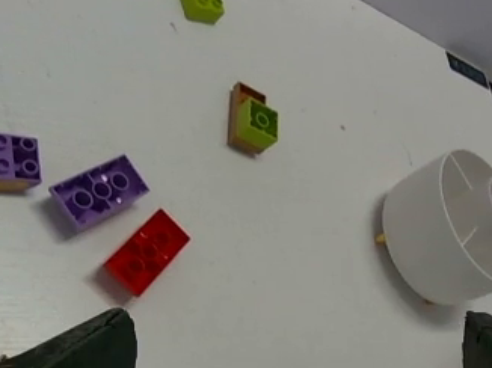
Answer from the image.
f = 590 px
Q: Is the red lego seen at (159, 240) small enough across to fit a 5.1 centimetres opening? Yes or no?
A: Yes
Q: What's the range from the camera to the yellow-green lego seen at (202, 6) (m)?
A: 0.534 metres
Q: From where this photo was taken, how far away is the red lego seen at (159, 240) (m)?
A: 0.418 metres
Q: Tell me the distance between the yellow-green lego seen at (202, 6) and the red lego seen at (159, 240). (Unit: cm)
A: 24.5 centimetres
